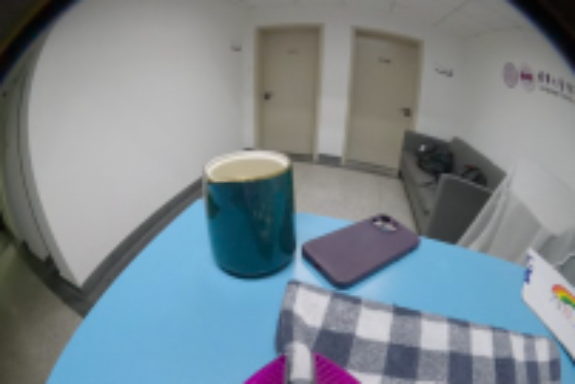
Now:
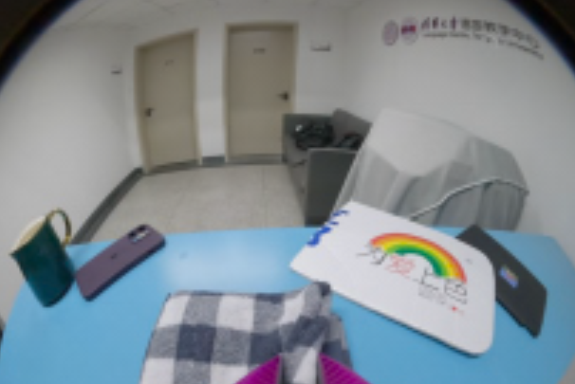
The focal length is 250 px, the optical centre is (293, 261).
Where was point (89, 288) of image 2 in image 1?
[346, 274]
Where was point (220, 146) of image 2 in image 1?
[339, 147]
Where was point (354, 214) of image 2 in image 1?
[537, 262]
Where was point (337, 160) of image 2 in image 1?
[467, 193]
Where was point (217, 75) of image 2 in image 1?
[343, 76]
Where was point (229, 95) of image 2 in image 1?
[353, 98]
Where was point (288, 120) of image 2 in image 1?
[409, 138]
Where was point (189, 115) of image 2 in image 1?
[310, 109]
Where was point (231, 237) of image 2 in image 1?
[474, 258]
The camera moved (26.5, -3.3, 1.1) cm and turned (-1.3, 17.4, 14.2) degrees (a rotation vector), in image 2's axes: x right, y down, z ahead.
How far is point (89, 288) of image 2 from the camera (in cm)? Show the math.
Match in image 1: (346, 274)
Lens distortion: too large to triangulate
Depth by eye ≈ 26.1 cm
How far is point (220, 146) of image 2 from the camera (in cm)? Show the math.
Match in image 1: (339, 147)
Lens distortion: too large to triangulate
Depth by eye ≈ 307.2 cm
